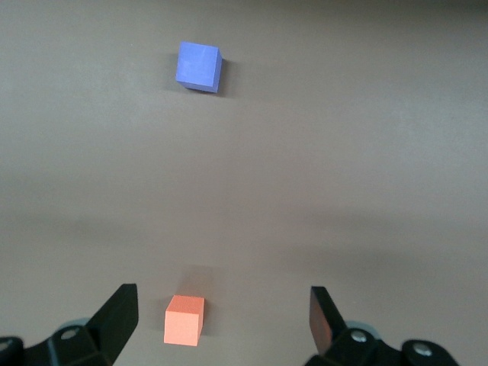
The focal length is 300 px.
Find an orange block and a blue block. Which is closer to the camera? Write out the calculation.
Orange block: at (184, 320), depth ≈ 52.5 cm
Blue block: at (199, 66), depth ≈ 45.8 cm
Comparison: 45.8 < 52.5
Answer: blue block
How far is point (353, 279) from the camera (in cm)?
56.6
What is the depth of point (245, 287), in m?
0.573
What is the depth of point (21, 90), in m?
0.523
